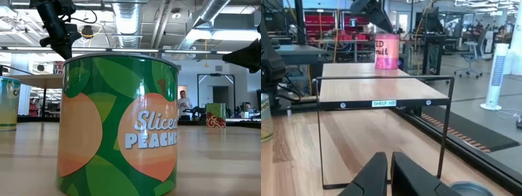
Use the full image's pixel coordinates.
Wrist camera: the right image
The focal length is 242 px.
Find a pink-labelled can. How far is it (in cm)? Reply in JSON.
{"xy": [386, 51], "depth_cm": 55.8}
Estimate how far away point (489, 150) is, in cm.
213.3
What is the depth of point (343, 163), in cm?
46.6
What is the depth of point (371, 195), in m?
0.06
